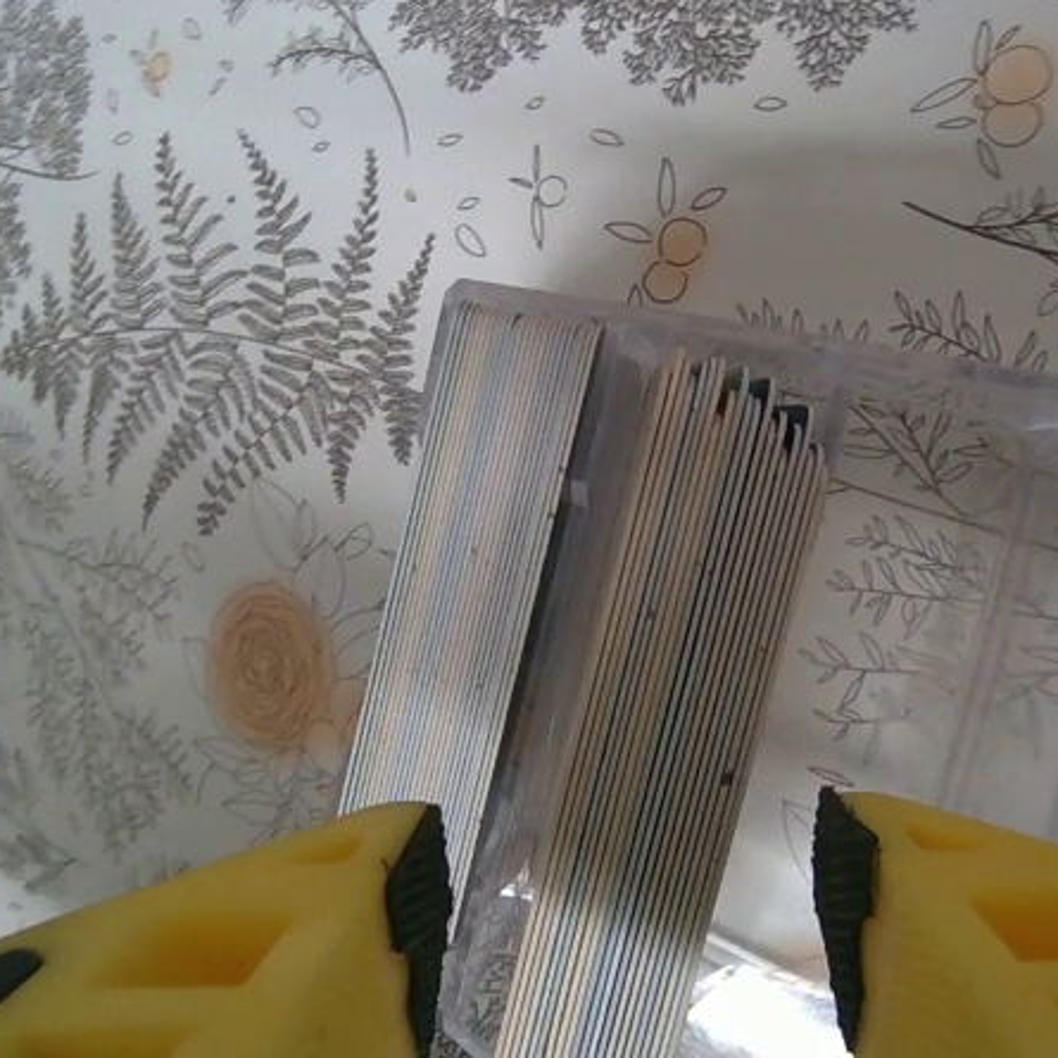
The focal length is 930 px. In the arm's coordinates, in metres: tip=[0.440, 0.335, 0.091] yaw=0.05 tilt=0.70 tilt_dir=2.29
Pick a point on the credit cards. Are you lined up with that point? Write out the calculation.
Credit cards: at (664, 631)
Where the gripper would land if lowered straight down: (722, 790)
Offset right in the image ~ -0.005 m
Offset up in the image ~ 0.020 m
Image right, in the arm's axes = (cos(yaw), sin(yaw)) = (cos(0.05), sin(0.05)) = (0.999, 0.050)
Image up, in the arm's axes = (-sin(yaw), cos(yaw)) = (-0.050, 0.999)
Move = offset right * image right + offset up * image up = -0.005 * (0.999, 0.050) + 0.020 * (-0.050, 0.999) = (-0.006, 0.020) m
Goal = tip + move = (0.440, 0.335) + (-0.006, 0.020) = (0.434, 0.355) m
Length of the move = sqrt((-0.006)**2 + 0.020**2) = 0.021 m
Lined up (within 0.02 m)? 0.021 >= 0.02, so no
